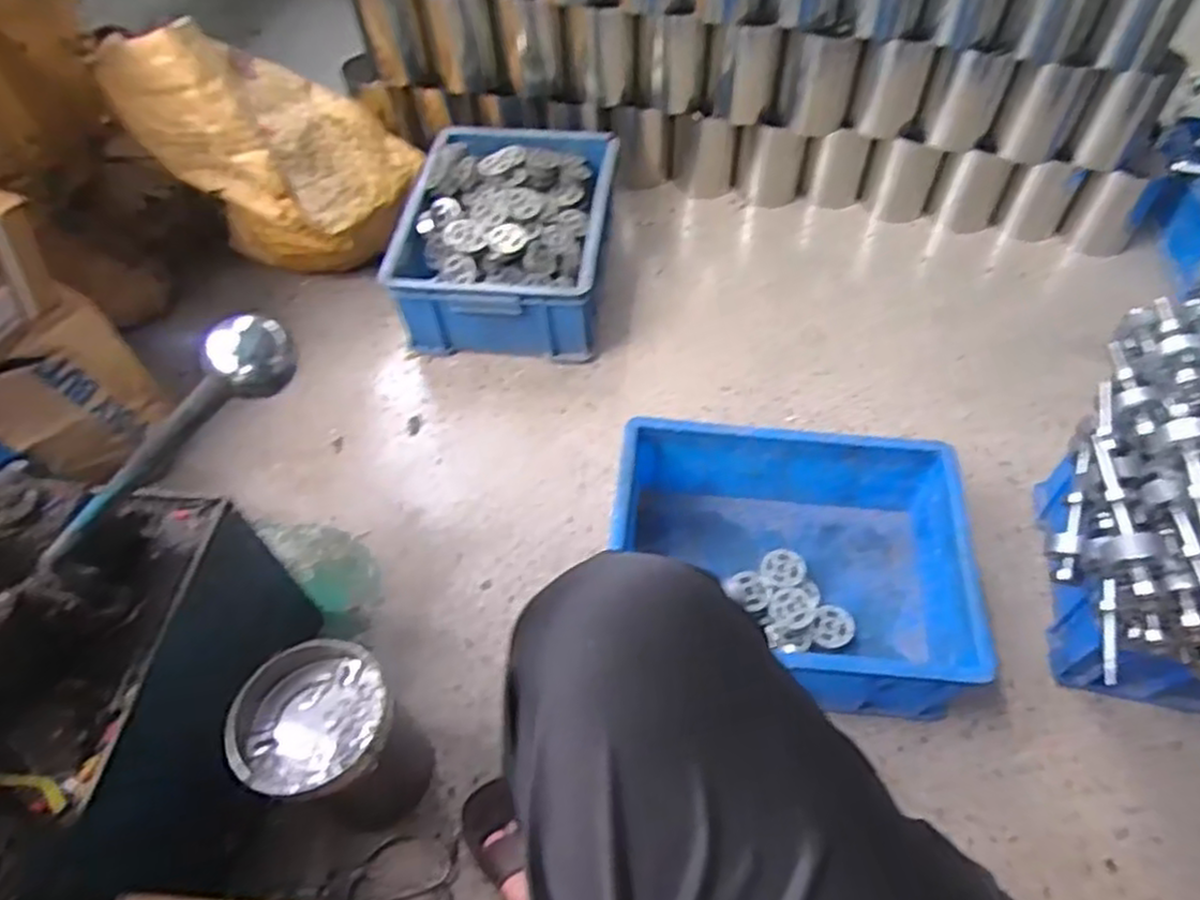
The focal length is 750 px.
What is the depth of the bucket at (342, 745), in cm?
71.8
